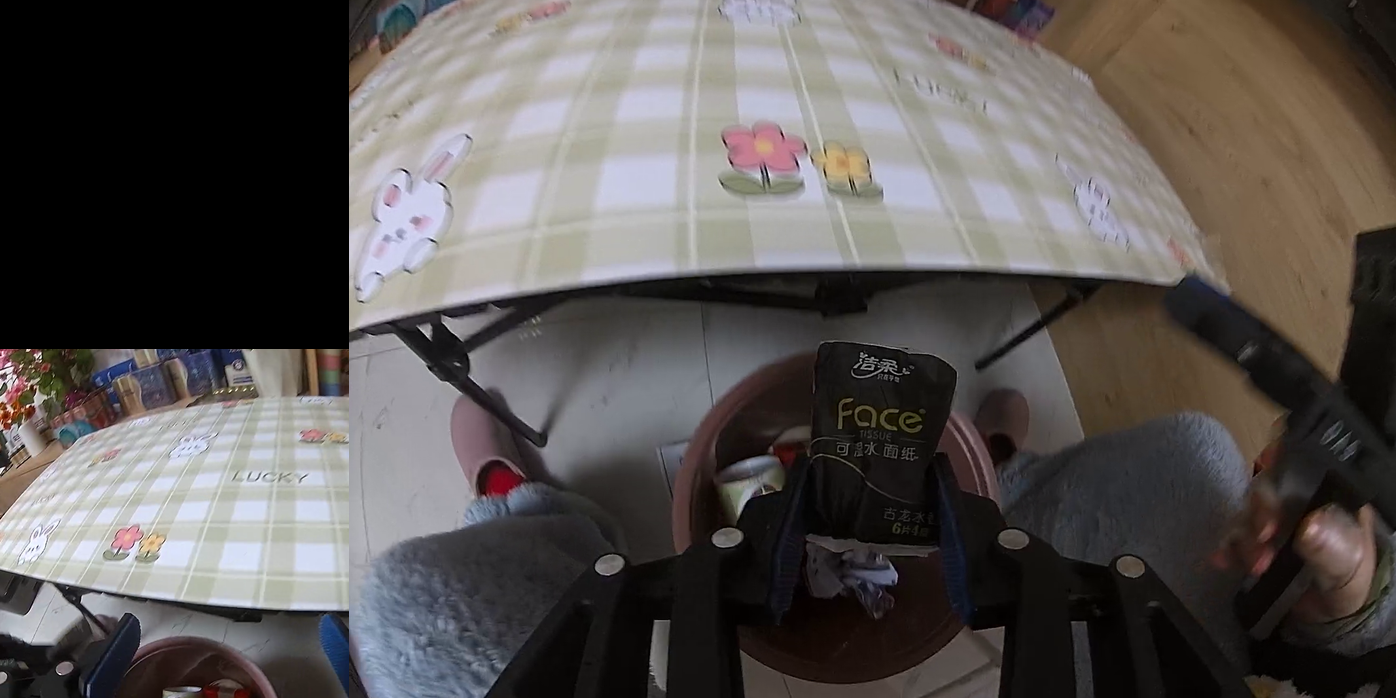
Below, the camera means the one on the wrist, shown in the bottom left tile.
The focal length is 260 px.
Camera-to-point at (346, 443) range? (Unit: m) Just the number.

0.304

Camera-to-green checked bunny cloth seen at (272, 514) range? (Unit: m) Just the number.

0.245

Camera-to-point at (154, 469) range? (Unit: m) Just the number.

0.412

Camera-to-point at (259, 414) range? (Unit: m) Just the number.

0.469

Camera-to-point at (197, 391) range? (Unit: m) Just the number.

0.851

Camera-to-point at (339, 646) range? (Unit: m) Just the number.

0.075

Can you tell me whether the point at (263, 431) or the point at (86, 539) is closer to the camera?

point at (86, 539)

